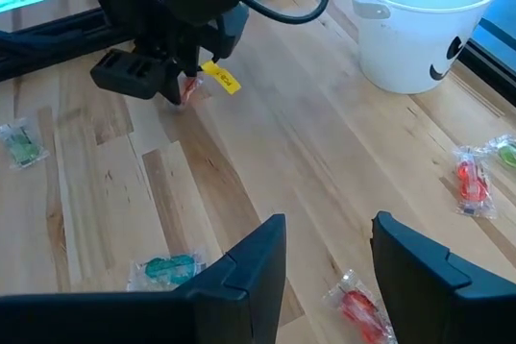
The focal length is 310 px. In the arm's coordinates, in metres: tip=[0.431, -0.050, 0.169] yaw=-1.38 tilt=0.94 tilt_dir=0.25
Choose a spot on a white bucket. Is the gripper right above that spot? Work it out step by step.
White bucket: pixel (415, 32)
Spot straight below the gripper: (329, 311)
Error right in the image ≈ 0.090 m
Error up in the image ≈ 0.229 m
Image right, in the arm's axes = (cos(yaw), sin(yaw)) = (cos(-1.38), sin(-1.38)) = (0.190, -0.982)
Image up, in the arm's axes = (-sin(yaw), cos(yaw)) = (0.982, 0.190)
Move = error right * image right + error up * image up = 0.090 * (0.190, -0.982) + 0.229 * (0.982, 0.190) = (0.242, -0.045) m
Target = tip + move = (0.431, -0.050) + (0.242, -0.045) = (0.673, -0.095) m
Distance to move = sqrt(0.242^2 + (-0.045)^2) = 0.246 m
Lined up (within 0.02 m)? 0.246 >= 0.02, so no
